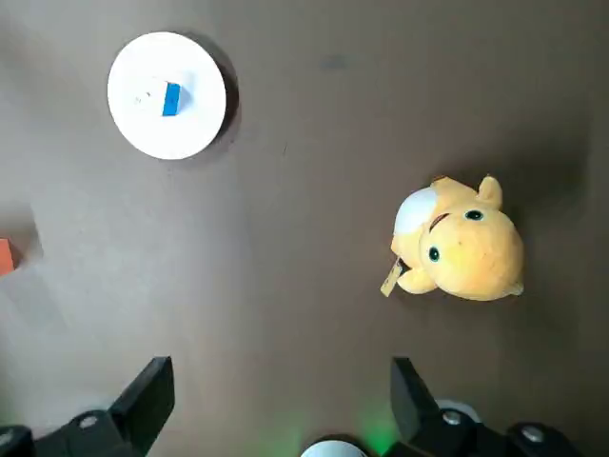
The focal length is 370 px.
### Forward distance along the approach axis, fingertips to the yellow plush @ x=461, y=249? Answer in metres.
0.242m ahead.

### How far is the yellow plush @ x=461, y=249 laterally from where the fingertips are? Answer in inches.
I'd say 6.9in right.

